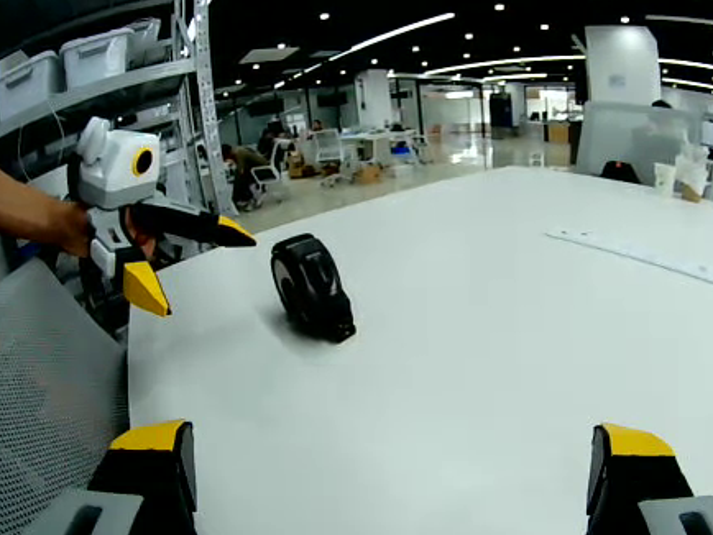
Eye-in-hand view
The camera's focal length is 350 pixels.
**Question:** Let me know the depth of the tape measure seen at (312, 288). Use centimetres. Roughly is fine.
**Answer:** 31 cm

**Question:** Point (413, 307) — depth? Use centimetres. Roughly is fine.
**Answer:** 34 cm

**Question:** What is the direct line distance between point (286, 360) and the tape measure seen at (312, 288)? Use centimetres. Roughly is fine.
**Answer:** 7 cm

**Question:** In terms of distance from the camera, does point (495, 63) exceed point (429, 506)? True or false?
**Answer:** true

**Question:** Along the viewing direction, how far away is point (462, 109)? Use centimetres. Roughly is fine.
**Answer:** 483 cm

